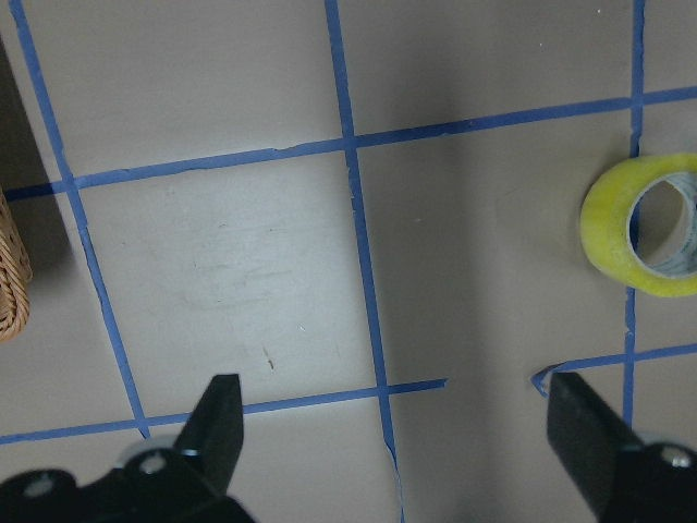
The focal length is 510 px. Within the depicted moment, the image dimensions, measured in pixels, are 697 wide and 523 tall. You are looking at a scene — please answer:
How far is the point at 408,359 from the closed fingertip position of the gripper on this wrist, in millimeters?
329

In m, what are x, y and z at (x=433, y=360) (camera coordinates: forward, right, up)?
(0.483, 0.073, -0.095)

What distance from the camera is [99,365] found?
475mm

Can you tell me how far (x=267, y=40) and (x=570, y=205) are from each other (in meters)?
0.284

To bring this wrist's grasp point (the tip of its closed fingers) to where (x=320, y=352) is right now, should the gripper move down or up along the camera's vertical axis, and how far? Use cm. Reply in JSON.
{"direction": "down", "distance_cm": 4.8}

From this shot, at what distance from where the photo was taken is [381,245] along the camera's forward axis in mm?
446

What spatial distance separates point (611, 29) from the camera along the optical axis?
39.4 cm

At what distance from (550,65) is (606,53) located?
4.4 centimetres

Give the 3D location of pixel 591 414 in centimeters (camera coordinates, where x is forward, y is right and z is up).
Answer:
(11.8, 5.4, -3.6)

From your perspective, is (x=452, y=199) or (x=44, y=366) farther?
(x=44, y=366)

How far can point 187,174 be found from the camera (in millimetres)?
423

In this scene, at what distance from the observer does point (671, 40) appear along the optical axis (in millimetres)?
398

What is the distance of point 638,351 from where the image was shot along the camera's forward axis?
0.486 meters

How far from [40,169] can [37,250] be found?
2.80 inches

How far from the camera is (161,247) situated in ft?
1.449

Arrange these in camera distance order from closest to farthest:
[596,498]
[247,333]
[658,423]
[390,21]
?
[596,498] < [390,21] < [247,333] < [658,423]

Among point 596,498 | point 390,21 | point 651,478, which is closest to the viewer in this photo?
point 651,478

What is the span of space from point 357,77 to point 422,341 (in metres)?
0.240

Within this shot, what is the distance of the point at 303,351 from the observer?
0.476m

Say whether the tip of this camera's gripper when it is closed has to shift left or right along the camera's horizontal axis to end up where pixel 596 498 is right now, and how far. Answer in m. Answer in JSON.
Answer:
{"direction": "right", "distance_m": 0.042}

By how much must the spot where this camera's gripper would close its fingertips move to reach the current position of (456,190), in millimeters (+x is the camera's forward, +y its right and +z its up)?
(273, 73, 98)

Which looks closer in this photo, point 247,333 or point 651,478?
point 651,478

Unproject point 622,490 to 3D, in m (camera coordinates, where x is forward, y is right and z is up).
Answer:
(0.082, 0.043, -0.037)

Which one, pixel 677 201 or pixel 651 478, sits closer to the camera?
pixel 651 478

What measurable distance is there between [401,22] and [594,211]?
0.711ft

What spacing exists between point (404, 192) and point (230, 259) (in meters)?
0.162

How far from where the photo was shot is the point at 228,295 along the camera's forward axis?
1.501 ft
